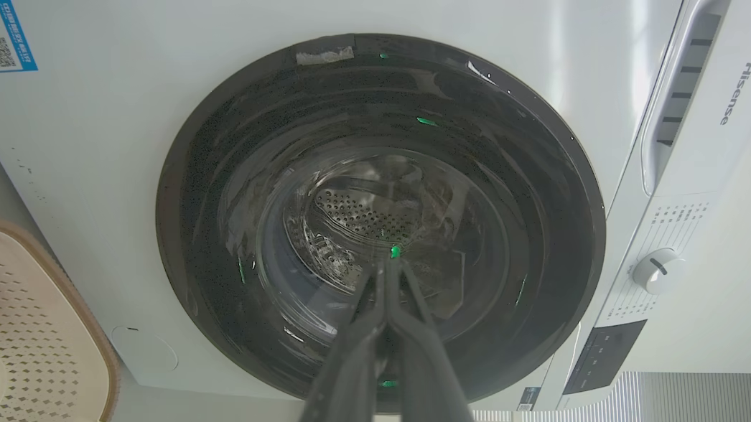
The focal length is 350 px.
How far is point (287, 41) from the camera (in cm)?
31.7
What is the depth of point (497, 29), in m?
0.30
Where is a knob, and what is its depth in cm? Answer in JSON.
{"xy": [655, 275], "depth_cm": 44.7}
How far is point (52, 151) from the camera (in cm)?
39.9
